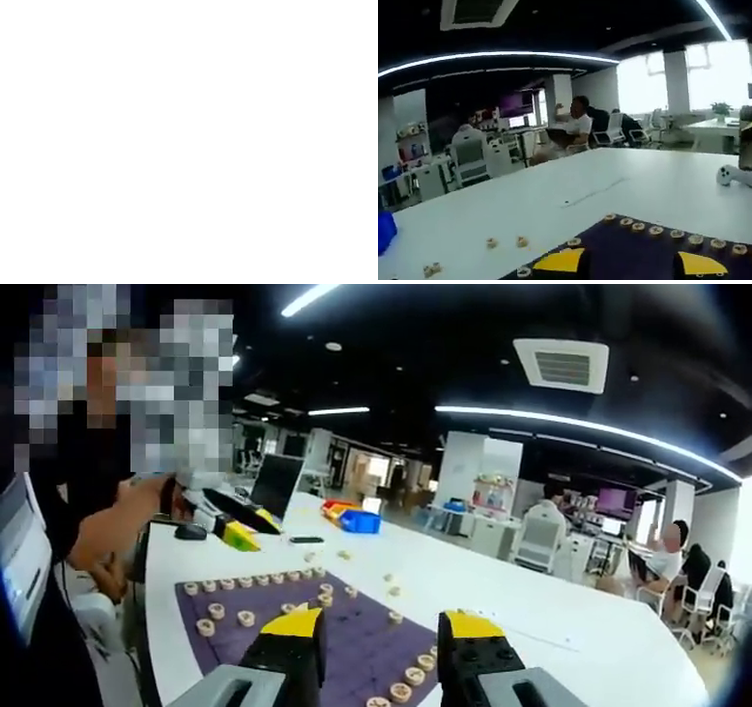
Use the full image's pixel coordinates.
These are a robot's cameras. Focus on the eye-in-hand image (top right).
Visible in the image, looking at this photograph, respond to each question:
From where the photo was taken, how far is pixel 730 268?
0.576 feet

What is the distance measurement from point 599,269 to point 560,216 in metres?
0.227

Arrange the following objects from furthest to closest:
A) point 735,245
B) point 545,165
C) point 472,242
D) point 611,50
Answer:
point 611,50, point 545,165, point 472,242, point 735,245

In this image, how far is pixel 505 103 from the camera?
3304mm

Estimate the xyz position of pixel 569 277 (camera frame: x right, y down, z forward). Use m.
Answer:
(-0.002, 0.060, 0.076)

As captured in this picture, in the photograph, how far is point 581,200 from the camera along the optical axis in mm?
570

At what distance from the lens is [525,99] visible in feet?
10.944

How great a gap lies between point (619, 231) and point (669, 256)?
12.8 centimetres

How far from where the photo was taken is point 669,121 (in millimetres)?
4473

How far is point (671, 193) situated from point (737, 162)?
42.1 centimetres

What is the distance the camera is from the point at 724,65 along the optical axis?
3.373m

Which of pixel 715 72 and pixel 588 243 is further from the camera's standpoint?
pixel 715 72

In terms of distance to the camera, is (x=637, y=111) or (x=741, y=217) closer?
(x=741, y=217)

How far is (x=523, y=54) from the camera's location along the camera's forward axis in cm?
436.2

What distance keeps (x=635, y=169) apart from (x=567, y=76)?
6.729 metres

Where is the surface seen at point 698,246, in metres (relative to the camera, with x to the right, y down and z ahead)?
(0.213, 0.179, 0.252)

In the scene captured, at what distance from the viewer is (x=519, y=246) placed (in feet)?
1.252
